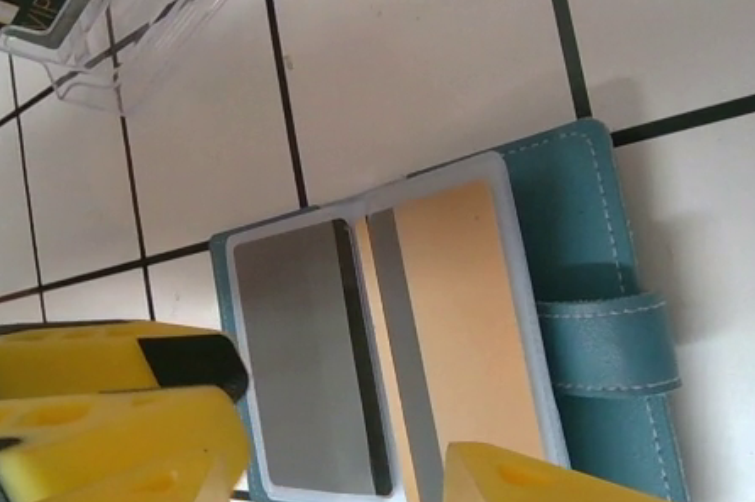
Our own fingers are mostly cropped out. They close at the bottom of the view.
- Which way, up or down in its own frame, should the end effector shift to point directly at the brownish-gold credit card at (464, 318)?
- Down.
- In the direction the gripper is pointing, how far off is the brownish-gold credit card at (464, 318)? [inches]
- Roughly 2.8 in.
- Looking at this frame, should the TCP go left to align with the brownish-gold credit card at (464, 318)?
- No.
